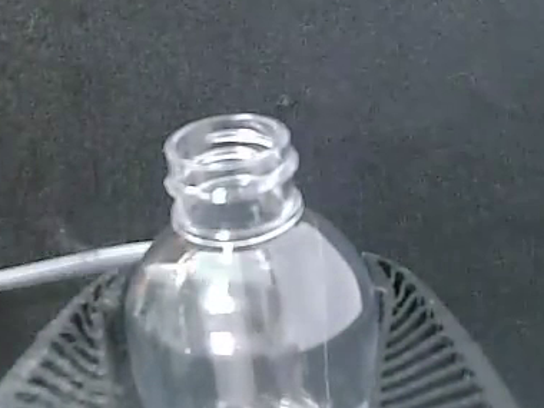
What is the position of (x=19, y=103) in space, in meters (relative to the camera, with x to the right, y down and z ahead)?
(-0.088, -0.035, 0.228)

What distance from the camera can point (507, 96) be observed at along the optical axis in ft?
0.804

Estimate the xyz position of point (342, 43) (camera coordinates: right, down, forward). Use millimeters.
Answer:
(27, -61, 244)

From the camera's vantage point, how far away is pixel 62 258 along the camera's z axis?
21.6 centimetres

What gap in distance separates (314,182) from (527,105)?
0.088m

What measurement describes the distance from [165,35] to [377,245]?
4.28 inches

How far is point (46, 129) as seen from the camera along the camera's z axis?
226mm

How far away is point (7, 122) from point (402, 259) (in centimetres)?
14.5

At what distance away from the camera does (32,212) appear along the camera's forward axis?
8.63 inches

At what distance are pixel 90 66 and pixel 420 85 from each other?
0.121 m

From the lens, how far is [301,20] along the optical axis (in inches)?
9.65

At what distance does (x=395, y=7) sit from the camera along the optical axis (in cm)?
25.0

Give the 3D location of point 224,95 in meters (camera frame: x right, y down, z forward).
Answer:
(-0.017, -0.040, 0.235)

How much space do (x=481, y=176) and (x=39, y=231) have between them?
156mm

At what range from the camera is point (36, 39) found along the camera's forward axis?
0.234m

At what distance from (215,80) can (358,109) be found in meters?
0.054

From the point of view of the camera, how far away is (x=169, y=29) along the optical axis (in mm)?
240

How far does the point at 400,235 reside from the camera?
9.01 inches
